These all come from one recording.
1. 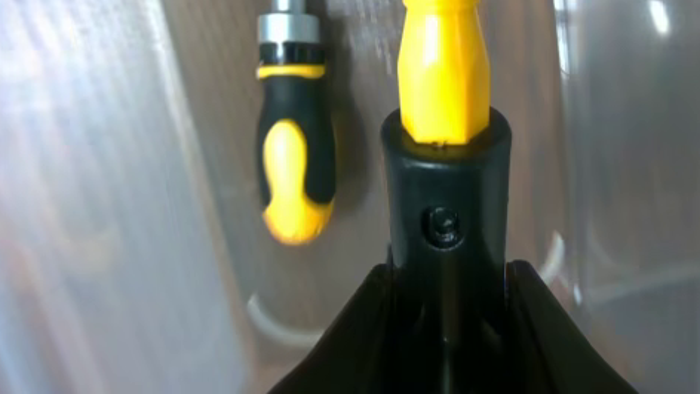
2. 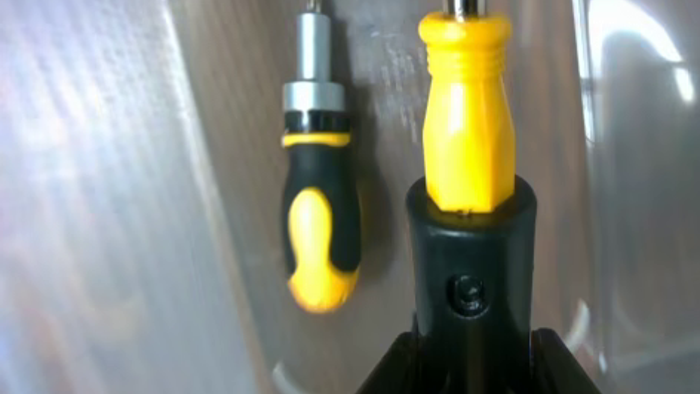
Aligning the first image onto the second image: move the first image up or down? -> down
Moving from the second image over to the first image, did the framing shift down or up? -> down
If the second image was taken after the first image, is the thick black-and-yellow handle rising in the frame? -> no
